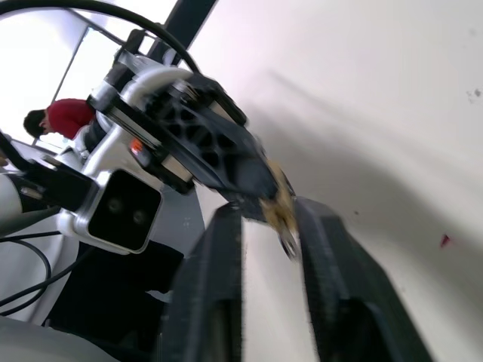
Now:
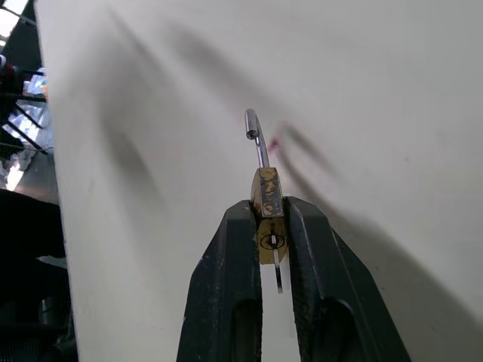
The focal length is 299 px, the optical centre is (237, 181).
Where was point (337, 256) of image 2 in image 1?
on the gripper
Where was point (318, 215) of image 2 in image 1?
on the gripper
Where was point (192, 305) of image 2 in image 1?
on the gripper
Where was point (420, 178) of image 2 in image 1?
out of view
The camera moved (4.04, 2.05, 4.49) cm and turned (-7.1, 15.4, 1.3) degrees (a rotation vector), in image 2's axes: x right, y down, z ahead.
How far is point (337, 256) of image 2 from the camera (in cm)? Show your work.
Same point in image 1: it moves with the camera, so can't triangulate
Estimated depth ≈ 6.8 cm
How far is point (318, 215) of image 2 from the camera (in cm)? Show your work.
Same point in image 1: it moves with the camera, so can't triangulate
Estimated depth ≈ 8.0 cm
